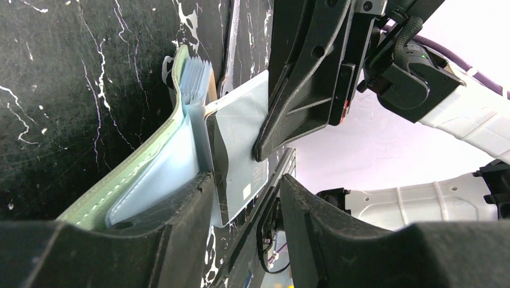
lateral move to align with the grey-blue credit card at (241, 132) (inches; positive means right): -0.1
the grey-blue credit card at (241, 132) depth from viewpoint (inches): 5.9
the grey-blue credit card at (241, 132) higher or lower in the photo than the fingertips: higher
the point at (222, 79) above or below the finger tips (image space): above
